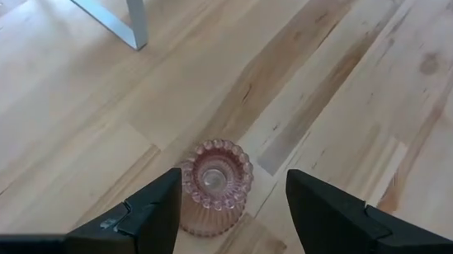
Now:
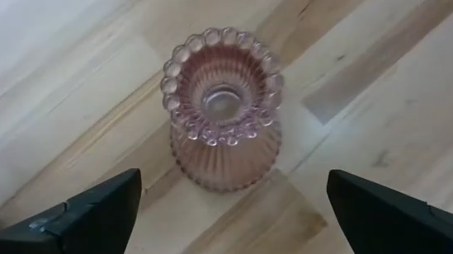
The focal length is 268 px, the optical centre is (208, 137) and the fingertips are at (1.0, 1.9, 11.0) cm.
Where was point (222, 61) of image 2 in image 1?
[214, 155]
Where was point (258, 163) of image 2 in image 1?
[236, 213]
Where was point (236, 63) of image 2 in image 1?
[222, 156]
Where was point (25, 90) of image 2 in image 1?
[31, 177]
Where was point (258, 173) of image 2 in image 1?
[235, 219]
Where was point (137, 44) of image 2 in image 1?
[126, 130]
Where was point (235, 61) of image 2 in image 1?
[222, 155]
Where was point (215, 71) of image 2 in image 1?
[211, 162]
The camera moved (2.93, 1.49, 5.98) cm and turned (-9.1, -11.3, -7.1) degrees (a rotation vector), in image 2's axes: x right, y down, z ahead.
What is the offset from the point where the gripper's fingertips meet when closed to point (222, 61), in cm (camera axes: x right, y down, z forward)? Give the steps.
Match in image 1: (214, 155)
Lens distortion: small
Corrected for the turn = (214, 155) rotated by (9.1, 11.3, 7.1) degrees = (268, 116)
Parallax in y = 116 - 61 = 55 px
Pixels from centre = 116 - 137 = -21 px
Depth = (focal length * move down - pixels from centre * move ahead) / parallax = (268 * 1.49 - (-21) * 5.98) / 55 = (399.32 - (-125.58)) / 55 = 524.9 / 55 = 9.5 cm
Right of the camera = (x - centre x) * depth / focal length = (222 - 208) * 9.5 / 268 = 0.5 cm
Down from the camera = (y - centre y) * depth / focal length = (61 - 137) * 9.5 / 268 = -2.7 cm
Offset = (right, down, depth) - fingertips = (0.5, -2.7, 9.5) - (1.0, 1.9, 11.0) = (-0.5, -4.6, -1.5) cm
Between the fingers? no
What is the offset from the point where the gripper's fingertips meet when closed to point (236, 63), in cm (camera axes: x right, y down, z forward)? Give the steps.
Match in image 1: (222, 156)
Lens distortion: small
Corrected for the turn = (222, 156) rotated by (9.1, 11.3, 7.1) degrees = (276, 118)
Parallax in y = 118 - 63 = 55 px
Pixels from centre = 118 - 137 = -19 px
Depth = (focal length * move down - pixels from centre * move ahead) / parallax = (268 * 1.49 - (-19) * 5.98) / 55 = (399.32 - (-113.62)) / 55 = 512.94 / 55 = 9.3 cm
Right of the camera = (x - centre x) * depth / focal length = (236 - 208) * 9.3 / 268 = 1.0 cm
Down from the camera = (y - centre y) * depth / focal length = (63 - 137) * 9.3 / 268 = -2.6 cm
Offset = (right, down, depth) - fingertips = (1.0, -2.6, 9.3) - (1.0, 1.9, 11.0) = (0.0, -4.5, -1.7) cm
Between the fingers? no
